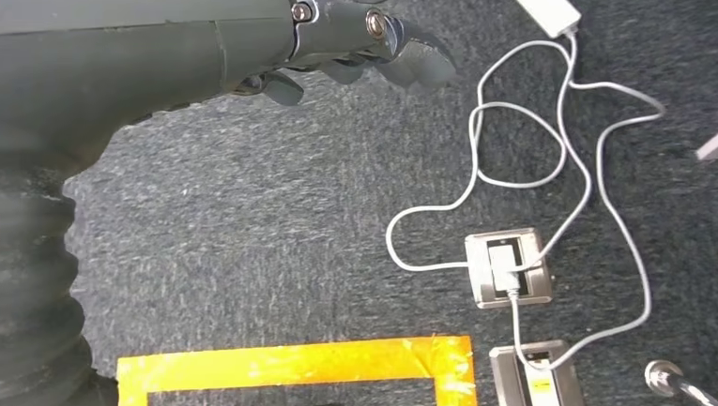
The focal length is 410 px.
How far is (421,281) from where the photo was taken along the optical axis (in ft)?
1.979

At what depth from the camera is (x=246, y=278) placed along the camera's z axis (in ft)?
2.113

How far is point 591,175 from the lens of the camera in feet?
1.961

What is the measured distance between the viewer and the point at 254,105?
71.4cm

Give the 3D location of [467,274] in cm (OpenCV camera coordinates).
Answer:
(15.9, 10.4, 59.6)

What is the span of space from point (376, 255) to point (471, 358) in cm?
19.6

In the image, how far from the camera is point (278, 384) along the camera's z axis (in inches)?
23.69

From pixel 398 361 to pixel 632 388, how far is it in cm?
30.4

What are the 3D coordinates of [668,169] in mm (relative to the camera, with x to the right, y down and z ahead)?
(446, -49, 586)

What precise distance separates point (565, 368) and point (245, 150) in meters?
0.586

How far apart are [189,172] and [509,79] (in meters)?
0.562

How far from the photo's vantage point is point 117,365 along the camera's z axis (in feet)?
2.113

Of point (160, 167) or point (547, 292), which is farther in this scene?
point (160, 167)

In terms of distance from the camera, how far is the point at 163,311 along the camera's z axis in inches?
25.69

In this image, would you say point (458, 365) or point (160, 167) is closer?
point (458, 365)

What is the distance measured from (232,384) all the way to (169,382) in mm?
105

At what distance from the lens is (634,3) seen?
64.9cm

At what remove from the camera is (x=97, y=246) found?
69.7cm

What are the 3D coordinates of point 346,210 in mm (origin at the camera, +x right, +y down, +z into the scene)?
(-20, 12, 644)

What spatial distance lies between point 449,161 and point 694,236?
347 mm
